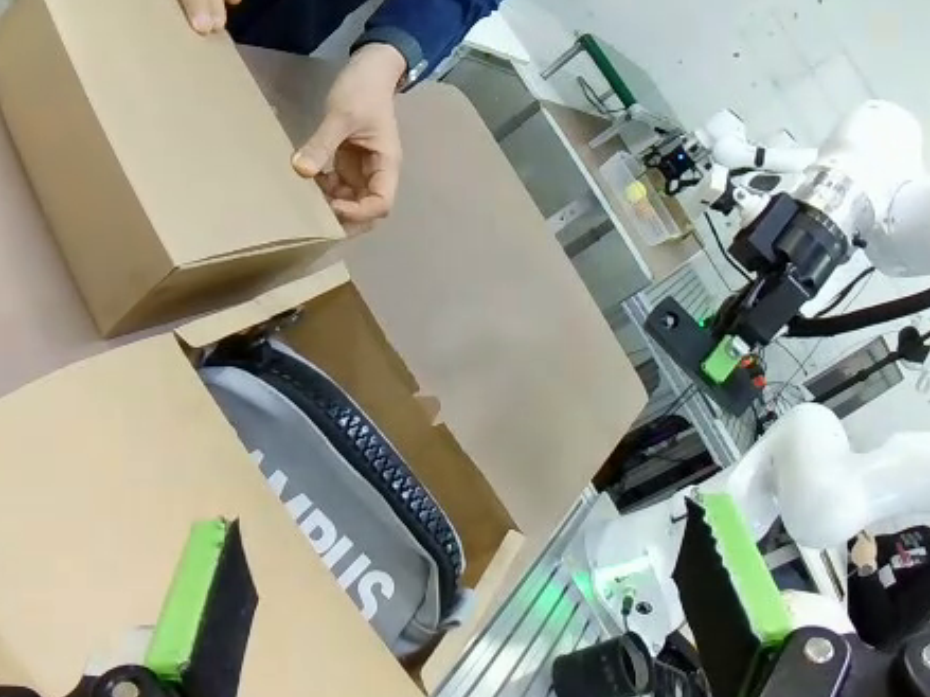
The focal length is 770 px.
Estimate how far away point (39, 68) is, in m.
0.42
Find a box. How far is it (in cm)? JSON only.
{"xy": [153, 143], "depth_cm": 43.4}
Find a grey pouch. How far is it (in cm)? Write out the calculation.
Position in the image: (335, 471)
Endpoints: (241, 337), (447, 627)
Apparent size = sqrt((447 - 241)^2 + (627 - 337)^2) = 356 px
Actual size ≈ 20.3 cm
Distance = focal length * actual size / apparent size = 770 * 20.3 / 356 = 43.9 cm
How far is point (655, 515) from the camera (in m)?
1.03
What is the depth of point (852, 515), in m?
0.85
